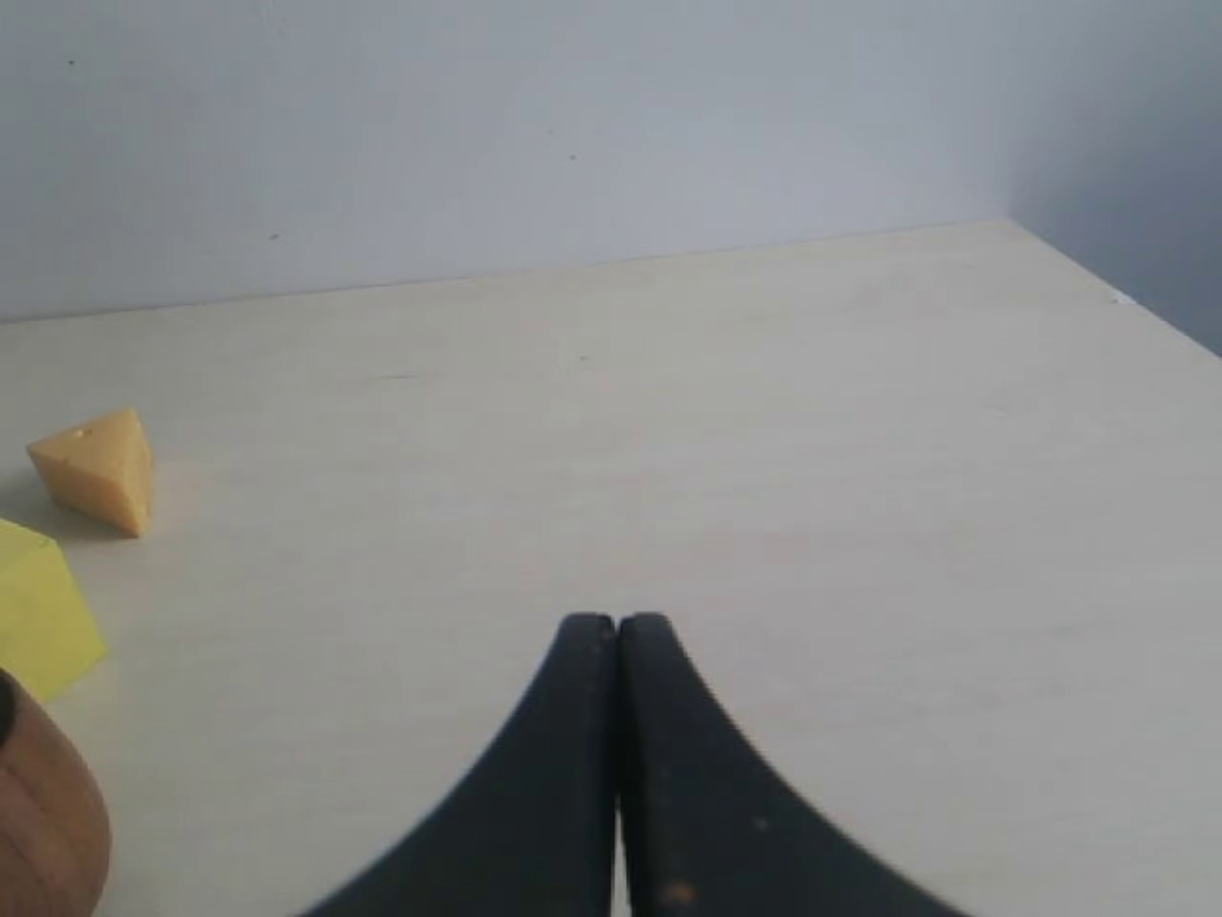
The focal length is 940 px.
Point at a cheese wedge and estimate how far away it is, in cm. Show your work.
Location: (96, 469)
Endpoints: (79, 424), (122, 536)
Apparent size = sqrt((122 - 79)^2 + (536 - 424)^2) = 120 px
Actual size: about 5.5 cm
Depth = focal length * actual size / apparent size = 940 * 5.5 / 120 = 43.1 cm
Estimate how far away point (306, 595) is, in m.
0.390
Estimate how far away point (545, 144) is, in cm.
63.7
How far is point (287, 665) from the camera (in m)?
0.357
